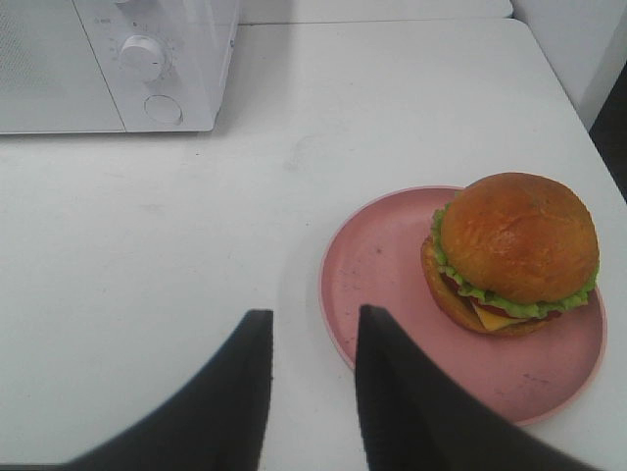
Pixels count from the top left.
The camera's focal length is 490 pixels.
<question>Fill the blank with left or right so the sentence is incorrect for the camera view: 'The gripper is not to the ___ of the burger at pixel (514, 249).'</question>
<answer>left</answer>
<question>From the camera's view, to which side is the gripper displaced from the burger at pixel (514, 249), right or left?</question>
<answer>left</answer>
